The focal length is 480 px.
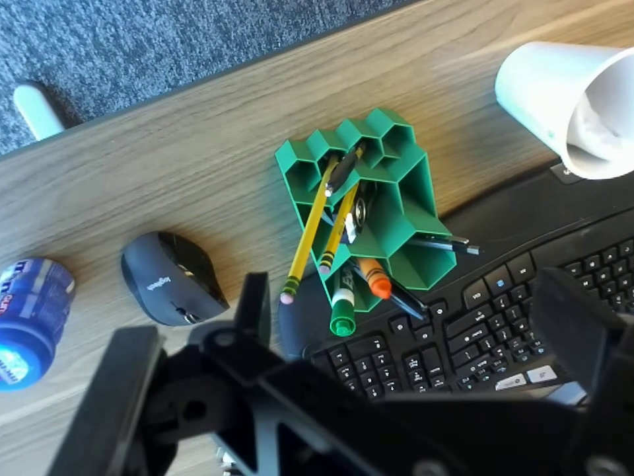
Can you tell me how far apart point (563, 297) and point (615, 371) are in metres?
0.052

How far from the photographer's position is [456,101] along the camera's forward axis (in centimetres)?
40.2

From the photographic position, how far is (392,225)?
37.1 cm

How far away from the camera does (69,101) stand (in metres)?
1.041

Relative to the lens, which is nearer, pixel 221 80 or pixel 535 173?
pixel 221 80

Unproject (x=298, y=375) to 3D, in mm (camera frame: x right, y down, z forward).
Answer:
(-4, 27, 94)

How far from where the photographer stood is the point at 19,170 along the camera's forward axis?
362 mm

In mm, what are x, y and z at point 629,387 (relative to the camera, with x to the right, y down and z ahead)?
(58, 28, 91)

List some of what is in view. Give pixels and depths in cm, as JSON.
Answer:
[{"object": "green-capped marker", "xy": [343, 311], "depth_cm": 35.1}, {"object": "blue gum tub", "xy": [18, 317], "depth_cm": 33.4}]

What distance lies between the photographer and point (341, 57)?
14.39 inches

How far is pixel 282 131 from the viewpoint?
1.265 feet

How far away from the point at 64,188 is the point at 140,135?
2.93 inches

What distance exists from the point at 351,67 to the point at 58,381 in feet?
1.322

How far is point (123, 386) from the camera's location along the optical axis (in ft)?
0.320

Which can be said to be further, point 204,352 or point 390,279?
point 390,279

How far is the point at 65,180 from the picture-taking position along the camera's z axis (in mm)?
373

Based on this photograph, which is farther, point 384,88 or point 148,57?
point 148,57

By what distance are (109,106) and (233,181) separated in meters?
0.804
